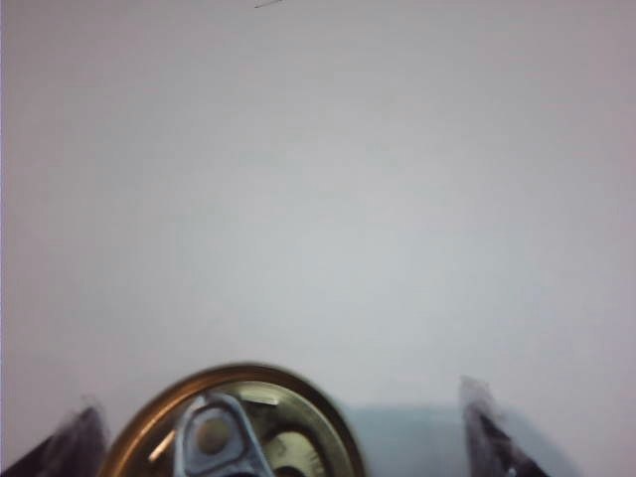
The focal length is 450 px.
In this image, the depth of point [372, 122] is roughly 19.4 centimetres.
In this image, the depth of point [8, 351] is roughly 15.5 centimetres.
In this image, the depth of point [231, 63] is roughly 23.5 centimetres.
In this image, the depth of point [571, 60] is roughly 19.8 centimetres.
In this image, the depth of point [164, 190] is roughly 18.9 centimetres.
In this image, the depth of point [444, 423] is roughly 12.2 centimetres.
